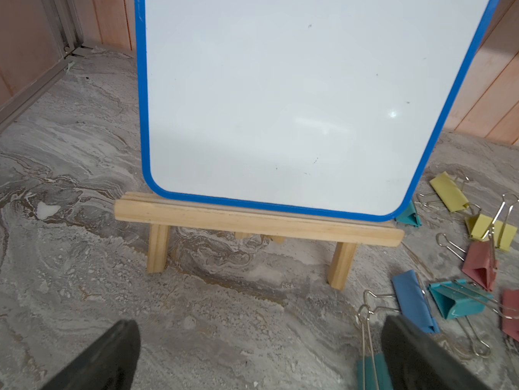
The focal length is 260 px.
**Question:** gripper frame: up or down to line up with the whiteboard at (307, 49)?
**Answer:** up

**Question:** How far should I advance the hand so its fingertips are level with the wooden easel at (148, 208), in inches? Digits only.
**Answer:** 3.7

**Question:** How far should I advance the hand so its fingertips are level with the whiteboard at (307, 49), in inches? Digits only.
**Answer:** 4.5

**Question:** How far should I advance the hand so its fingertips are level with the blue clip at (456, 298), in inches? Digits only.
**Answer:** 4.8

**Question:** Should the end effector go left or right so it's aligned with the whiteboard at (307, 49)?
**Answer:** right

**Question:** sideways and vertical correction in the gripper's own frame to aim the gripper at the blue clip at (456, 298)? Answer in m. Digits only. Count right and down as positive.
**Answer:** 0.199, 0.132

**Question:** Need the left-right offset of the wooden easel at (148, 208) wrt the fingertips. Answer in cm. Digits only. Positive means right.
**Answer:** -8.0

